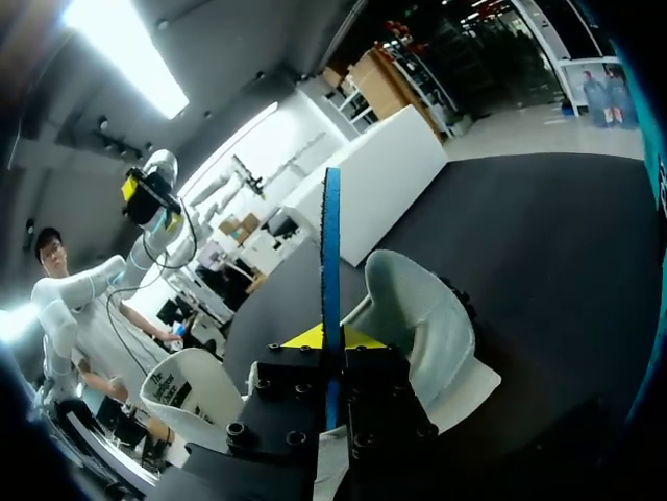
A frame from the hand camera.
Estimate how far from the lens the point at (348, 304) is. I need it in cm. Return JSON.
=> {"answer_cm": 30.4}
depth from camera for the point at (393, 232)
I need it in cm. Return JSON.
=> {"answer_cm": 36.0}
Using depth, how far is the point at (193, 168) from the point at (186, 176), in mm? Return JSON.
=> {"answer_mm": 255}
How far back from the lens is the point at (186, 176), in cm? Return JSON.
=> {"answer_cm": 396.6}
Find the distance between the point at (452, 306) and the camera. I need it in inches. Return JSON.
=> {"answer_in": 4.3}
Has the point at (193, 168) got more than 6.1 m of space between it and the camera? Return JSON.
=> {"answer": false}
